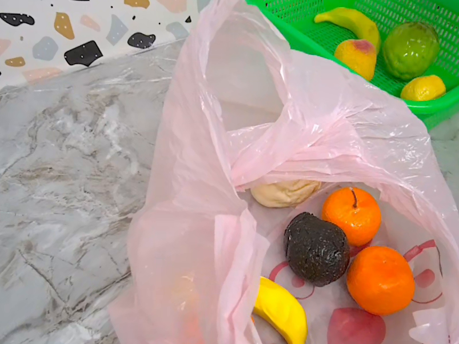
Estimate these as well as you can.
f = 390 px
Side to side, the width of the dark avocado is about 6 centimetres.
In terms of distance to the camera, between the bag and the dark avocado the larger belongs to the dark avocado.
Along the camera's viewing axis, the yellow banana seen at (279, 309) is 35 centimetres out.
